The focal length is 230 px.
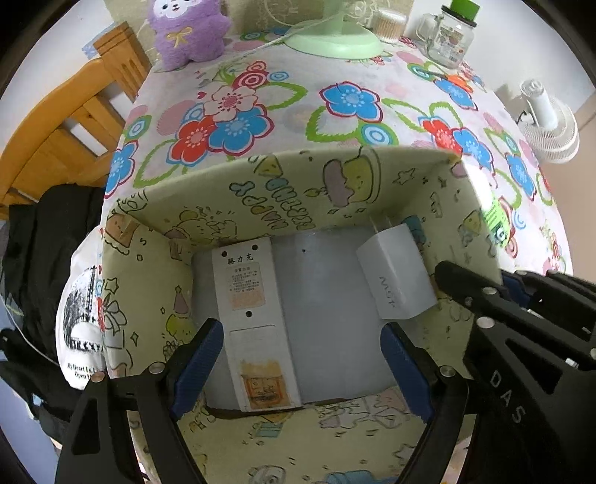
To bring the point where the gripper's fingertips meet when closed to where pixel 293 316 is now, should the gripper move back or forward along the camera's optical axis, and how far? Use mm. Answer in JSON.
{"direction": "forward", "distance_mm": 39}

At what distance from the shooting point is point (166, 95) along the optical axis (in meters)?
0.235

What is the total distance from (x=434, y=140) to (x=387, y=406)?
277 mm

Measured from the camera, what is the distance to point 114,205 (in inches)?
3.47

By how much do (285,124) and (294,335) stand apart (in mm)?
207

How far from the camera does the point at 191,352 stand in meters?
0.079

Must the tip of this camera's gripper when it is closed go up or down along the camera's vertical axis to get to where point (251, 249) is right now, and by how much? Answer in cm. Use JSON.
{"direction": "up", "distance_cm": 4.2}

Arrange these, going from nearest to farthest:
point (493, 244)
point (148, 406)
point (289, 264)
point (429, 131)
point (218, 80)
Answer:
point (148, 406) → point (493, 244) → point (289, 264) → point (429, 131) → point (218, 80)

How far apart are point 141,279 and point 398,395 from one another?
6.87 inches

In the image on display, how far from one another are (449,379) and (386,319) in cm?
10.0

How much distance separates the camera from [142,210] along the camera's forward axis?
96mm

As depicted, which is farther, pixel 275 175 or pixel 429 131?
pixel 429 131

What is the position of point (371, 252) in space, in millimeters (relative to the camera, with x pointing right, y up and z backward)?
(47, 5, -145)

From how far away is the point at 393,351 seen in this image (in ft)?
0.281

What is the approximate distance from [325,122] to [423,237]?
0.165 metres

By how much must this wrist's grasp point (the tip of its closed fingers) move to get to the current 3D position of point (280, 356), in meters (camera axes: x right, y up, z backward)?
(-0.013, -0.028, -0.009)

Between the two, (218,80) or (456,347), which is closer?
(456,347)

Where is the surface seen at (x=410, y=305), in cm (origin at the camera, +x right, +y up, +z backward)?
(6.6, -2.7, -12.5)

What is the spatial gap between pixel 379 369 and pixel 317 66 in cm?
37.6

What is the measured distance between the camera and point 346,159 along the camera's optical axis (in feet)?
0.317

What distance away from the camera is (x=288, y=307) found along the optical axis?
0.560 ft

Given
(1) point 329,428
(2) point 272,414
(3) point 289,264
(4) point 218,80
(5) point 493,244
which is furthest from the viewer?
(4) point 218,80

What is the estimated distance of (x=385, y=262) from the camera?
0.434ft

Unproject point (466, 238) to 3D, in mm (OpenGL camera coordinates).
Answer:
(89, 11, -99)

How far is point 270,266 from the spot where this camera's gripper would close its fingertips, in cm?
4.3

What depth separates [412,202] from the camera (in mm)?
135

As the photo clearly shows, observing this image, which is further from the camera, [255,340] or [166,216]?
[255,340]
